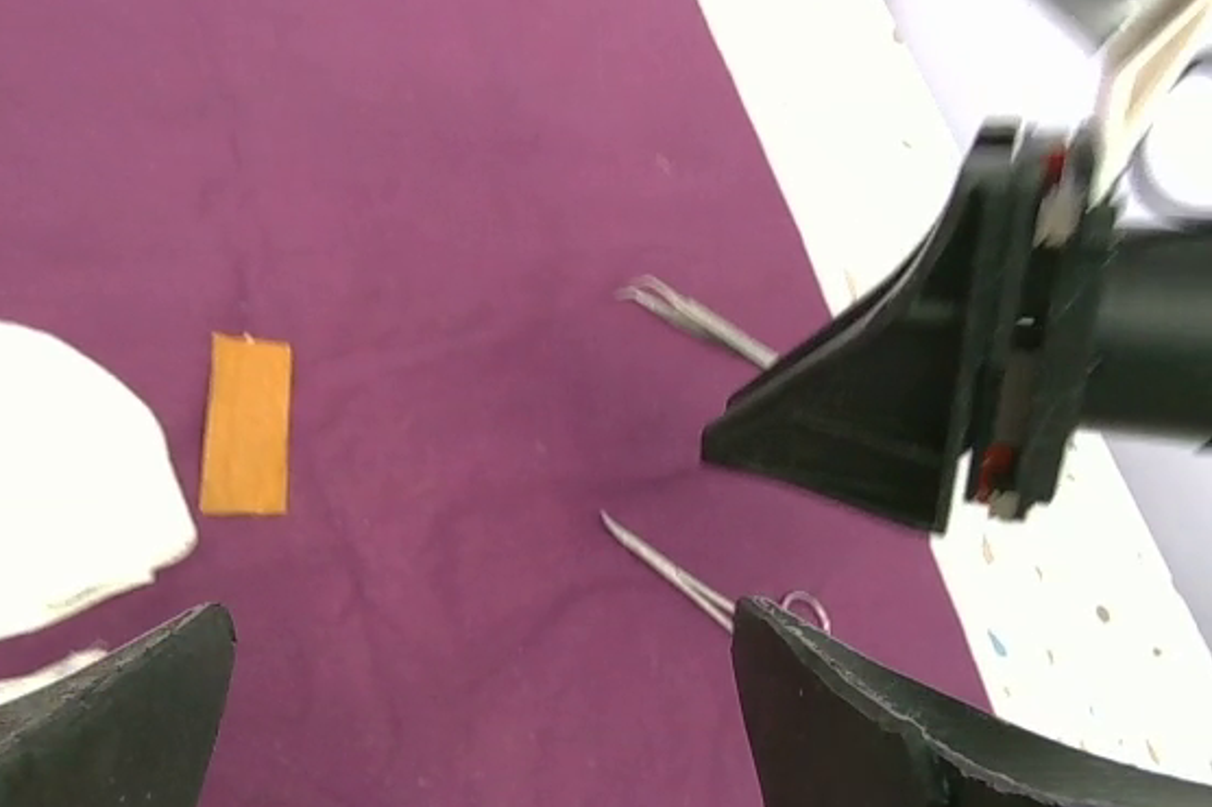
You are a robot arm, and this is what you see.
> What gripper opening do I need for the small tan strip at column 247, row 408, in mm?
24
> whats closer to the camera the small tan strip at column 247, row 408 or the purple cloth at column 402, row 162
small tan strip
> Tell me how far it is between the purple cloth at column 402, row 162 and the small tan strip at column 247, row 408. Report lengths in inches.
5.0
